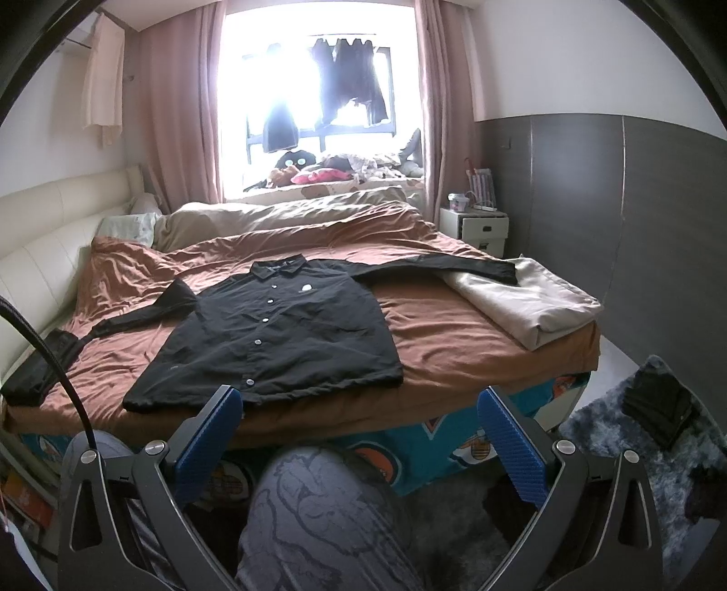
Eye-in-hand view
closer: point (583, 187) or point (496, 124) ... Point (583, 187)
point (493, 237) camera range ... 1.8 m
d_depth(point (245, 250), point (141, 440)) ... 0.8 m
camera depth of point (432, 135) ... 1.7 m
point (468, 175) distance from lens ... 1.9 m
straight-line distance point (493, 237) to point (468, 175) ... 0.5 m
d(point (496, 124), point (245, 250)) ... 2.0 m
